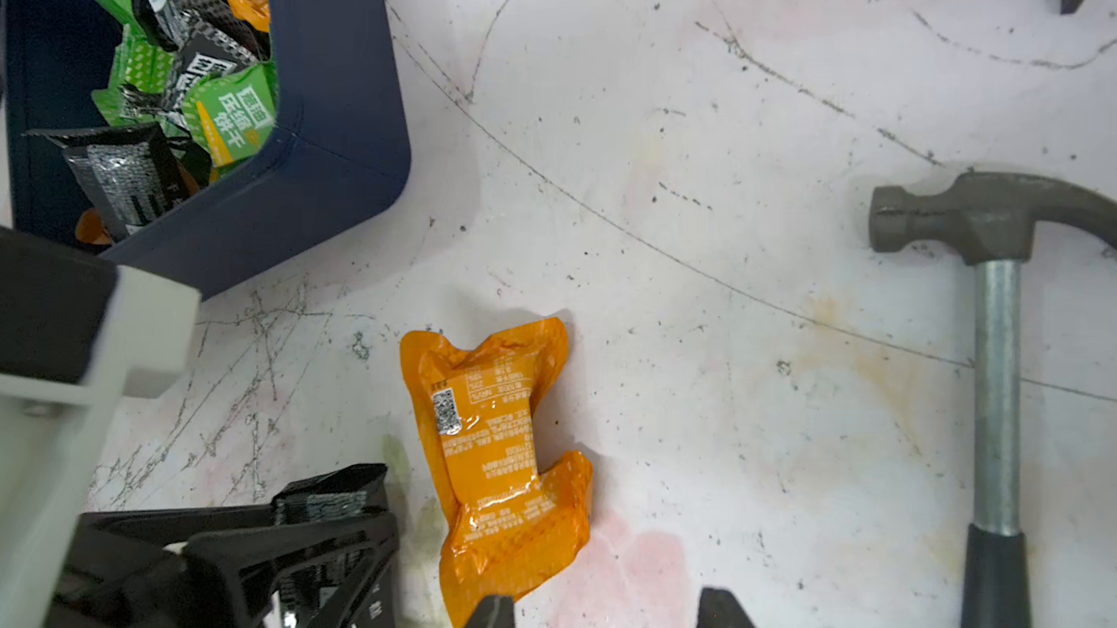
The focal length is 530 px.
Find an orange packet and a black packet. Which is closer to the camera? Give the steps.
Orange packet: pixel (520, 515), depth ≈ 17.6 cm
Black packet: pixel (124, 165), depth ≈ 22.6 cm
Comparison: 17.6 < 22.6
Answer: orange packet
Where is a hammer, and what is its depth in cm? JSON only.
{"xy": [983, 215], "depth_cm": 13.9}
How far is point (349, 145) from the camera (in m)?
0.206
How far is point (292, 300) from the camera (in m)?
0.260
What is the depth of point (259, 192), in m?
0.198
